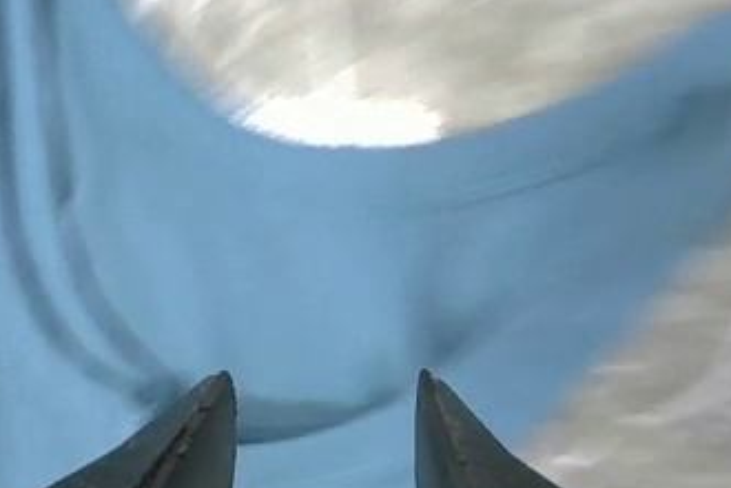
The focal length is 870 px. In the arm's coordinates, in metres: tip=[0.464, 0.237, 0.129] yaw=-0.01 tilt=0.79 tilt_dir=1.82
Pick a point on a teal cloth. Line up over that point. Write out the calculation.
Teal cloth: at (129, 245)
Going straight down, the gripper lands at: (436, 311)
Offset right in the picture ≈ -0.098 m
Offset up in the picture ≈ 0.018 m
Picture right, in the arm's axes = (cos(yaw), sin(yaw)) = (cos(-0.01), sin(-0.01)) = (1.000, -0.010)
Picture up, in the arm's axes = (-sin(yaw), cos(yaw)) = (0.010, 1.000)
Move = offset right × picture right + offset up × picture up = -0.098 × (1.000, -0.010) + 0.018 × (0.010, 1.000) = (-0.098, 0.019) m
Goal = tip + move = (0.464, 0.237) + (-0.098, 0.019) = (0.366, 0.256) m
Length of the move = √((-0.098)² + 0.019²) = 0.100 m
Lined up to begin with (within 0.02 m)? 0.100 ≥ 0.02, so no
